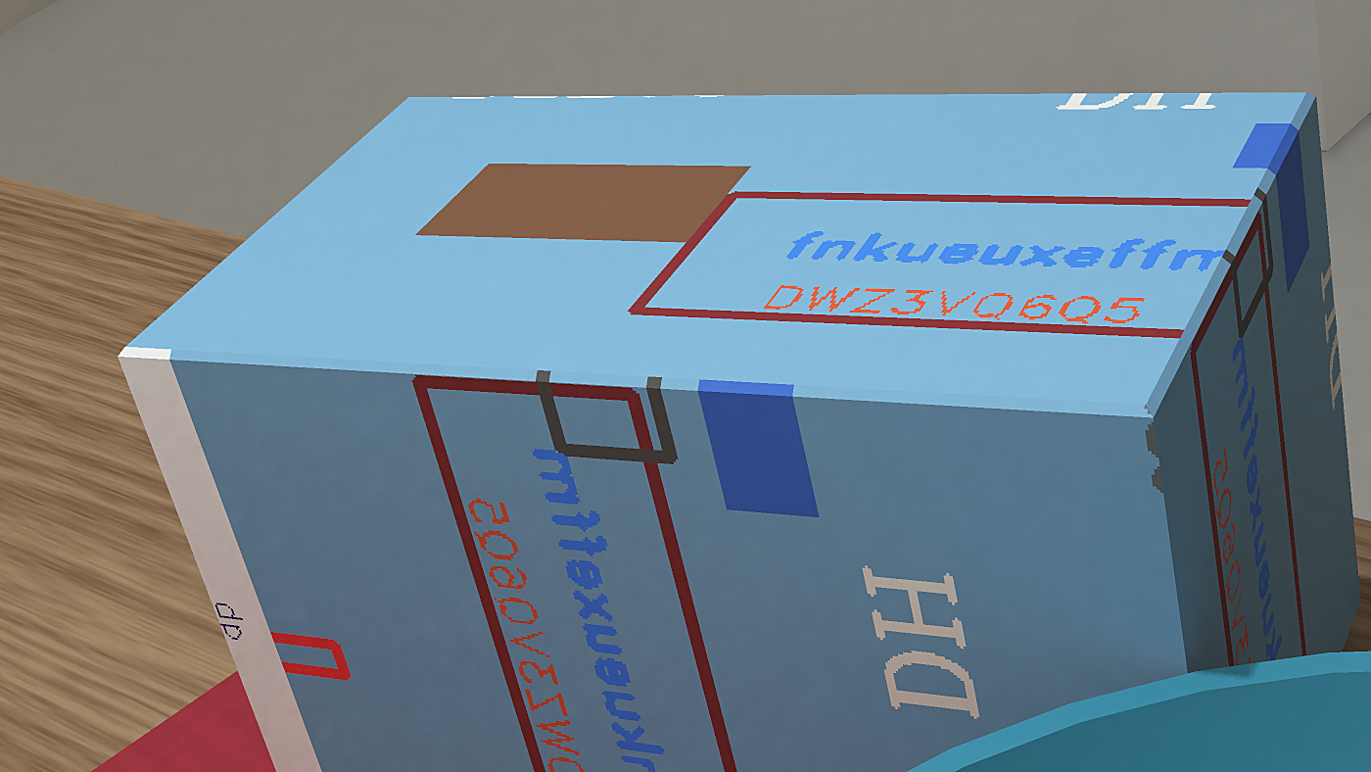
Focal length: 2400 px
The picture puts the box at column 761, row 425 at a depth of 0.2 m.
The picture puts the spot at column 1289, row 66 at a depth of 2.2 m.
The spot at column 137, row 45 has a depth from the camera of 3.2 m.
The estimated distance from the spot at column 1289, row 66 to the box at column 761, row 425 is 2.1 m.
